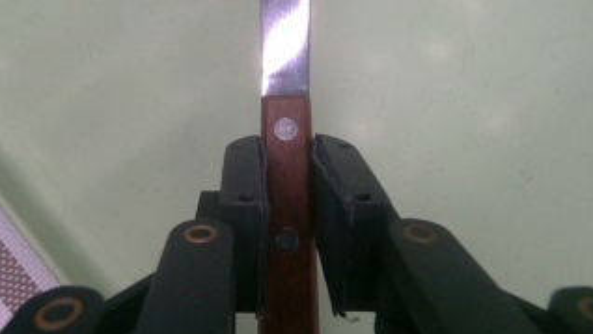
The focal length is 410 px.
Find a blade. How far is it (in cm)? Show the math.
Position in the image: (280, 40)
Edges: (262, 9), (308, 9)
Size in the image = 308 - 262 = 46 px
Actual size ~ 1.1 cm
Depth = focal length * actual size / size in the image = 410 * 1.1 / 46 = 9.8 cm
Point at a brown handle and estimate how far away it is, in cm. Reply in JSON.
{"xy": [288, 320], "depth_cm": 8.6}
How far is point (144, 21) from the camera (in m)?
0.16
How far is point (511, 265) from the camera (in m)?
0.14
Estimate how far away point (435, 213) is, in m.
0.14
